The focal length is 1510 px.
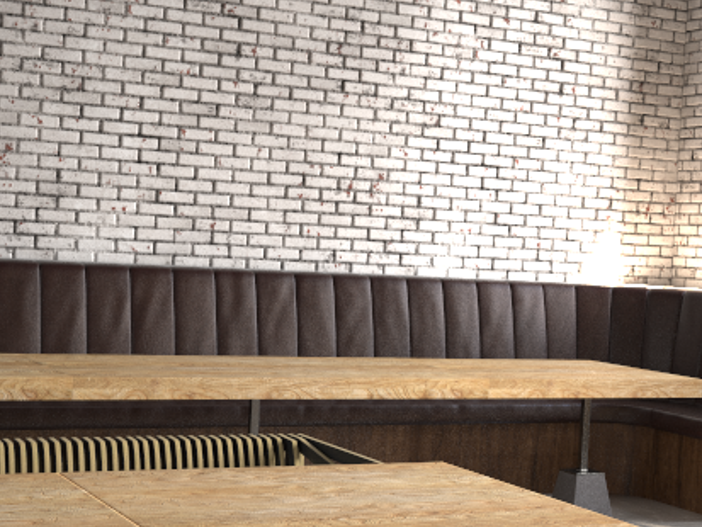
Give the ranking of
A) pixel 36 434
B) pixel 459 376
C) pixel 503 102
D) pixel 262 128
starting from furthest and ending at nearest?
1. pixel 503 102
2. pixel 262 128
3. pixel 36 434
4. pixel 459 376

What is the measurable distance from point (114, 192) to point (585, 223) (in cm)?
294

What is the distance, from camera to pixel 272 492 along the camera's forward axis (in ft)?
11.3

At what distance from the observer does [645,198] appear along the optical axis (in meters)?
9.50

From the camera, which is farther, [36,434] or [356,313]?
[356,313]

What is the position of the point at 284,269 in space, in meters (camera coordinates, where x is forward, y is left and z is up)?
(8.42, 0.36, -0.03)

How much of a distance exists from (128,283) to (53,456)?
3.40 m

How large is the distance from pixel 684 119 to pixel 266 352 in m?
3.35

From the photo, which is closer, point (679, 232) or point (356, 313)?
point (356, 313)

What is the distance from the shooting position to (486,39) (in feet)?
29.5

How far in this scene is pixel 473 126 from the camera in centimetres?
898

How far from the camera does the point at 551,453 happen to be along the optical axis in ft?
26.7

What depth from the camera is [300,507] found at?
3251 mm

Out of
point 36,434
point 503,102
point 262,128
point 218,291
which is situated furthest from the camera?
point 503,102

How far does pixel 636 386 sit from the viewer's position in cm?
688

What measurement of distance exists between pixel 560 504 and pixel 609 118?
6240mm

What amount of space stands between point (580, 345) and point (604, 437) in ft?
2.19

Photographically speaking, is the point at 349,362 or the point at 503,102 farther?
the point at 503,102

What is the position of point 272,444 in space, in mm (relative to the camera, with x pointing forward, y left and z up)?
(4637, 235, -552)

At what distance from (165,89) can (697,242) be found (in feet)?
11.3

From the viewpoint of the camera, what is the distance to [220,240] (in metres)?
8.38

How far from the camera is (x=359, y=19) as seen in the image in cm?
866

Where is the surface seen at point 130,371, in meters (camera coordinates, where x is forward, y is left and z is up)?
(6.17, 0.87, -0.43)
